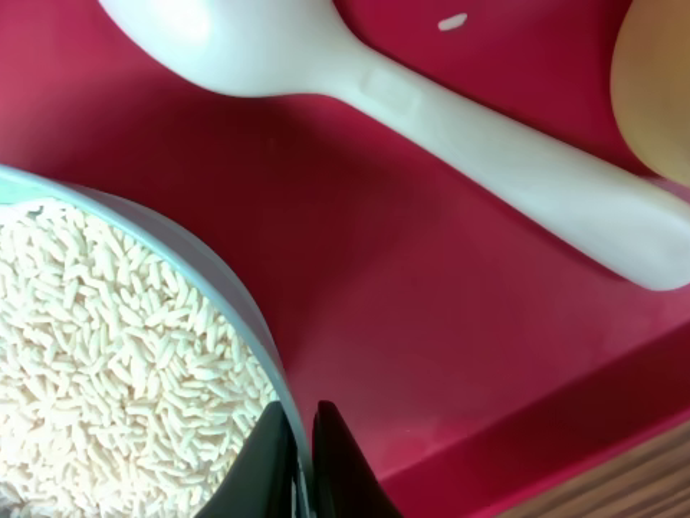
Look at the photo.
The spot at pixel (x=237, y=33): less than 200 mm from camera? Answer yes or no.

yes

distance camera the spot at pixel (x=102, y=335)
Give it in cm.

10.3 cm

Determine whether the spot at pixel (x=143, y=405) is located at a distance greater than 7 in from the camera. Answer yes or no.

no

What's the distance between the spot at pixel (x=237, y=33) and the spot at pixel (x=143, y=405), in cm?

8.5 cm

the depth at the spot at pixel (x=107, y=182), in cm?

10.3 cm

